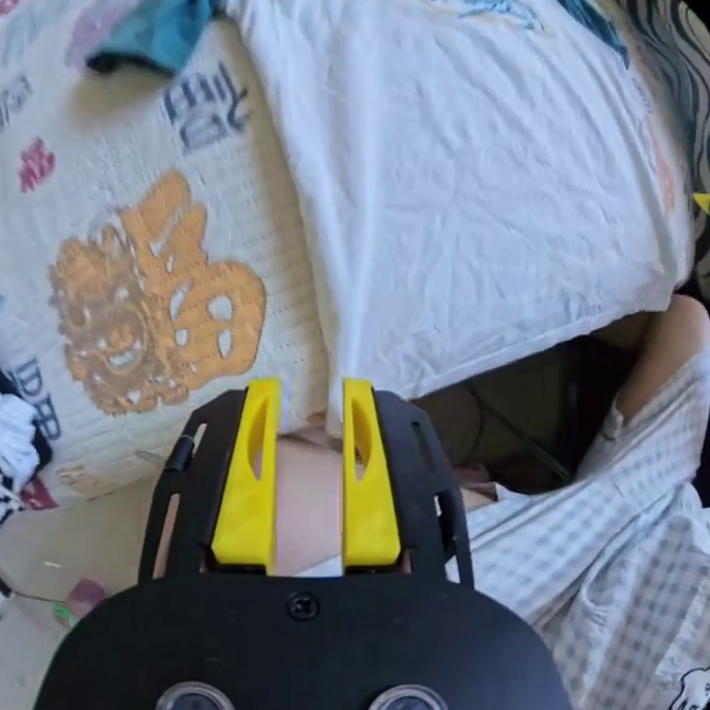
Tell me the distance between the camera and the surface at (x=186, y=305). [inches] 7.3 inches.
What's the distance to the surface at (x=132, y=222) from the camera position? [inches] 6.4 inches.
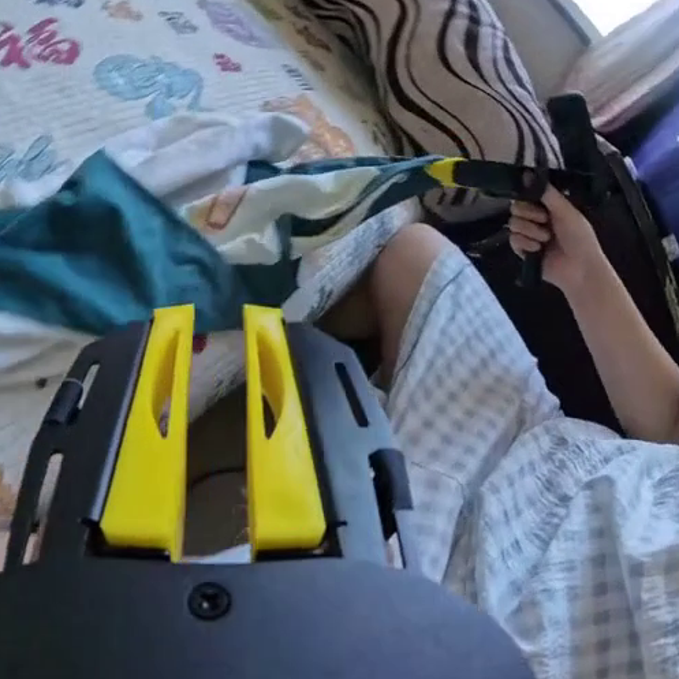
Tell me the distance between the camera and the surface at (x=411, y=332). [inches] 16.8 inches.
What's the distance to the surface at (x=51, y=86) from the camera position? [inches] 10.2 inches.
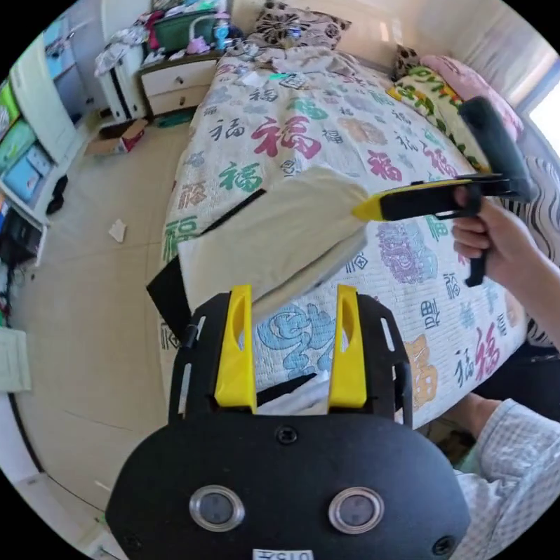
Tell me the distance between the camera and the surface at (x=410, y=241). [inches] 16.3 inches.
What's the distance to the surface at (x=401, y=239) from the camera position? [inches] 16.2 inches.
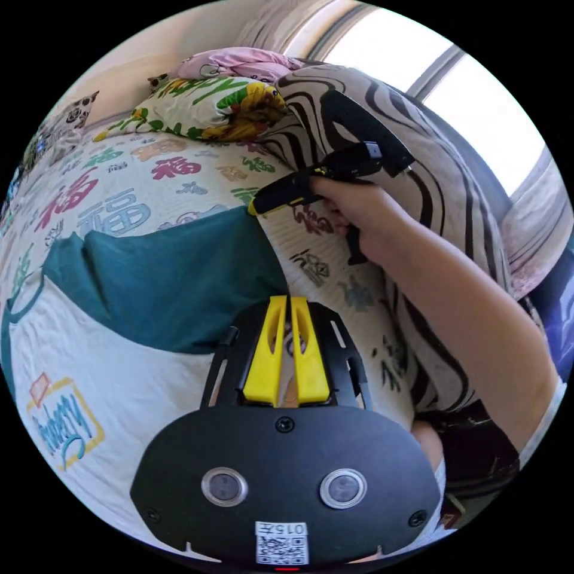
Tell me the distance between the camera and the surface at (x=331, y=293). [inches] 10.6 inches.
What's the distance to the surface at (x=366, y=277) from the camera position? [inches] 13.4 inches.
